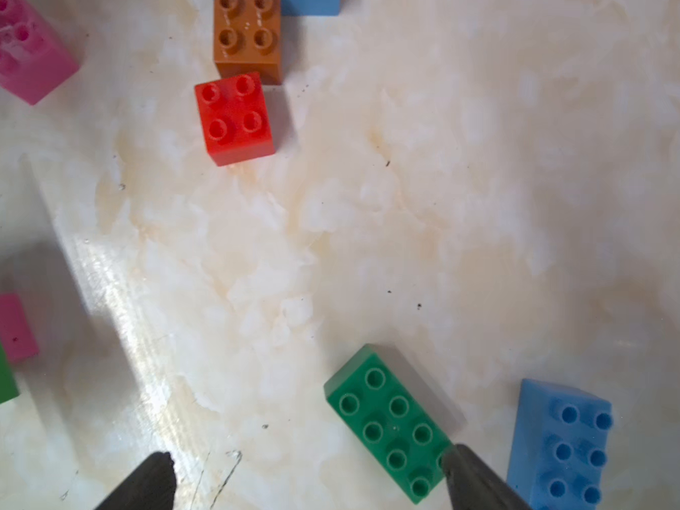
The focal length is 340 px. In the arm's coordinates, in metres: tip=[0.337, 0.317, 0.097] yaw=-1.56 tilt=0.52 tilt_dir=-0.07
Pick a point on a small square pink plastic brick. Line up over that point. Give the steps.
Small square pink plastic brick: at (16, 43)
Where the gripper would land: (307, 392)
Error right in the image ≈ -0.135 m
Error up in the image ≈ 0.154 m
Image right, in the arm's axes = (cos(yaw), sin(yaw)) = (cos(-1.56), sin(-1.56)) = (0.011, -1.000)
Image up, in the arm's axes = (-sin(yaw), cos(yaw)) = (1.000, 0.011)
Move = error right × image right + error up × image up = -0.135 × (0.011, -1.000) + 0.154 × (1.000, 0.011) = (0.153, 0.137) m
Target = tip + move = (0.337, 0.317) + (0.153, 0.137) = (0.490, 0.454) m
Length of the move = √(0.153² + 0.137²) = 0.205 m
Lined up already (within 0.02 m)? 0.205 ≥ 0.02, so no
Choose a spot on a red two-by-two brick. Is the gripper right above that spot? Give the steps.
Red two-by-two brick: at (232, 106)
Where the gripper would land: (307, 392)
Error right in the image ≈ -0.037 m
Error up in the image ≈ 0.131 m
Image right, in the arm's axes = (cos(yaw), sin(yaw)) = (cos(-1.56), sin(-1.56)) = (0.011, -1.000)
Image up, in the arm's axes = (-sin(yaw), cos(yaw)) = (1.000, 0.011)
Move = error right × image right + error up × image up = -0.037 × (0.011, -1.000) + 0.131 × (1.000, 0.011) = (0.131, 0.038) m
Target = tip + move = (0.337, 0.317) + (0.131, 0.038) = (0.468, 0.355) m
Length of the move = √(0.131² + 0.038²) = 0.136 m
Lined up (within 0.02 m)? 0.136 ≥ 0.02, so no
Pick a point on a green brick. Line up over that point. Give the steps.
Green brick: at (367, 395)
Where the gripper would land: (307, 392)
Error right in the image ≈ 0.028 m
Error up in the image ≈ 0.003 m
Image right, in the arm's axes = (cos(yaw), sin(yaw)) = (cos(-1.56), sin(-1.56)) = (0.011, -1.000)
Image up, in the arm's axes = (-sin(yaw), cos(yaw)) = (1.000, 0.011)
Move = error right × image right + error up × image up = 0.028 × (0.011, -1.000) + 0.003 × (1.000, 0.011) = (0.003, -0.028) m
Target = tip + move = (0.337, 0.317) + (0.003, -0.028) = (0.340, 0.289) m
Length of the move = √(0.003² + (-0.028)²) = 0.028 m
Lined up already (within 0.02 m)? 0.028 ≥ 0.02, so no
